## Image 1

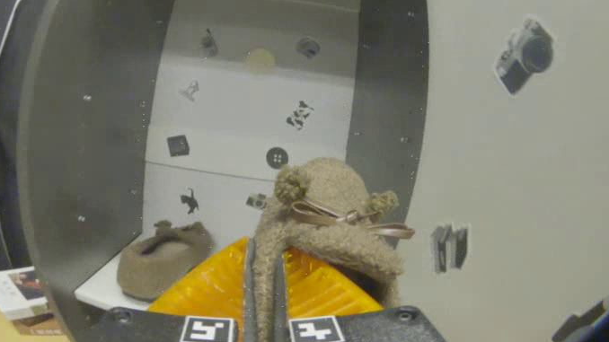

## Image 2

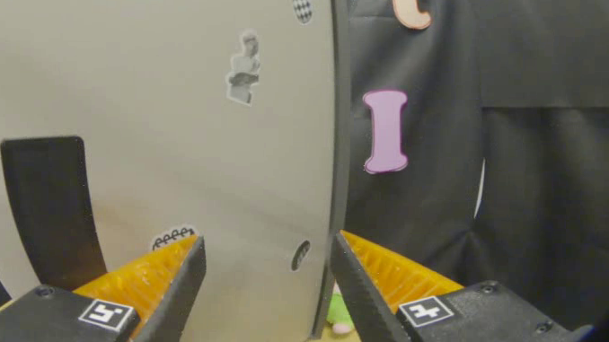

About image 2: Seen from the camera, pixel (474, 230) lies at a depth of 961 mm.
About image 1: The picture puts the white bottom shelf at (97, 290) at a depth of 271 mm.
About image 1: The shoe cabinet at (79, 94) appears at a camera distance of 229 mm.
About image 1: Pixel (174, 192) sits 462 mm from the camera.
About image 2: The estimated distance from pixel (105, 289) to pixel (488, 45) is 1121 mm.
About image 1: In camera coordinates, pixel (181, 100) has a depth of 433 mm.
